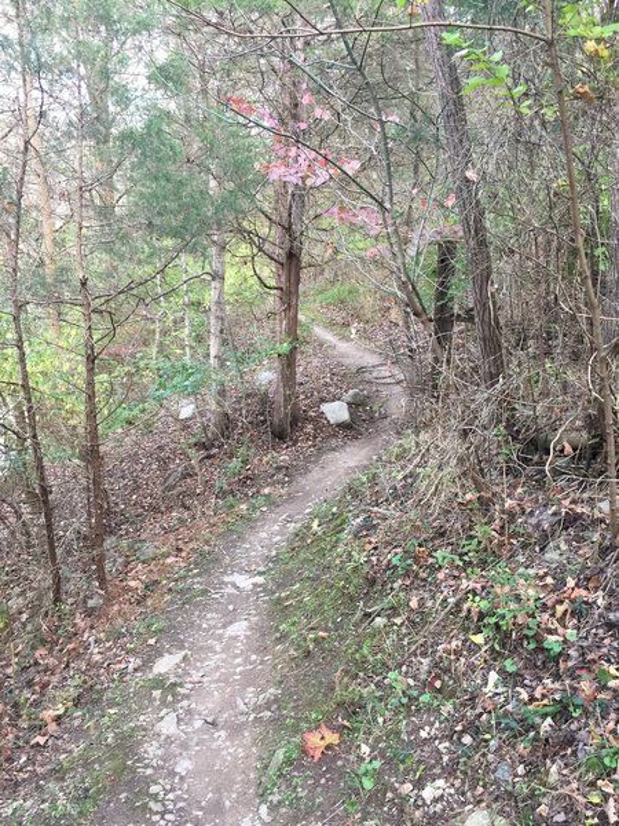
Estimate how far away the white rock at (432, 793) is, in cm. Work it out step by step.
Opposite edges: (422, 798), (445, 783)
True size: about 15.3 cm
Apparent size = sqrt((445 - 422)^2 + (798 - 783)^2) = 27 px
Focal length: about 610 px
Distance from the camera = focal length * true size / apparent size = 610 * 15.3 / 27 = 345.7 cm
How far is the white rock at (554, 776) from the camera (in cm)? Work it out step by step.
Opposite edges: (555, 762), (552, 787)
True size: about 12.5 cm
Apparent size = sqrt((555 - 552)^2 + (787 - 762)^2) = 25 px
Distance from the camera = focal length * true size / apparent size = 610 * 12.5 / 25 = 305.0 cm
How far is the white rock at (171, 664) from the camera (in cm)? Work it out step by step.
Opposite edges: (151, 673), (186, 652)
True size: about 37.2 cm
Apparent size = sqrt((186 - 151)^2 + (673 - 652)^2) = 41 px
Distance from the camera = focal length * true size / apparent size = 610 * 37.2 / 41 = 553.5 cm
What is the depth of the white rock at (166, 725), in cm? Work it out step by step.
Opposite edges: (170, 711), (170, 737)
True size: about 20.1 cm
Apparent size = 737 - 711 = 26 px
Distance from the camera = focal length * true size / apparent size = 610 * 20.1 / 26 = 471.6 cm
